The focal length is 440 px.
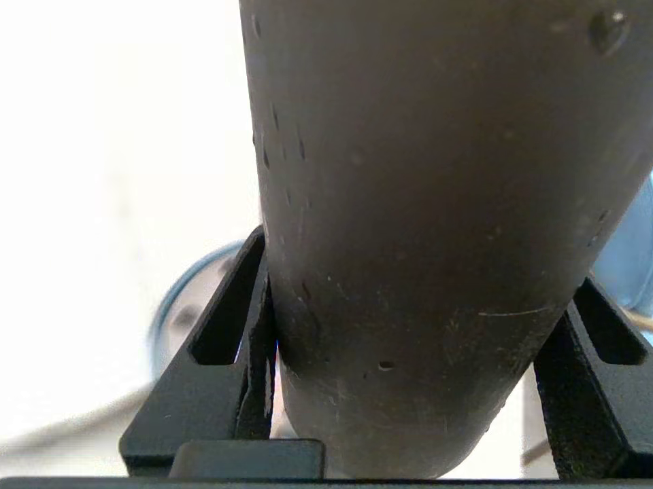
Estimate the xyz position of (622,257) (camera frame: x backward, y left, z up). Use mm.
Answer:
(-559, -393, -18)

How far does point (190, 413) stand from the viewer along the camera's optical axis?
0.249 feet

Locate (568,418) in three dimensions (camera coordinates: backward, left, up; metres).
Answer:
(-0.085, -0.049, -0.035)

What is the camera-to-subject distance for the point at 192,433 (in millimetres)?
72

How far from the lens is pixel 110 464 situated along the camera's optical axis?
0.645 feet

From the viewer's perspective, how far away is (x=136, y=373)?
0.207 metres

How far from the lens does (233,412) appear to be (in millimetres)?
75

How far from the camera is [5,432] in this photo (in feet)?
0.660

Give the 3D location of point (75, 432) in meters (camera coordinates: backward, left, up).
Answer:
(-0.205, 0.112, -0.085)

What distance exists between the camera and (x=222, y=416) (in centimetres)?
7.5

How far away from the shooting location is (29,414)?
0.192 metres

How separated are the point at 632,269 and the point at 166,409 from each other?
62.8cm

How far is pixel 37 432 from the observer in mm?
203
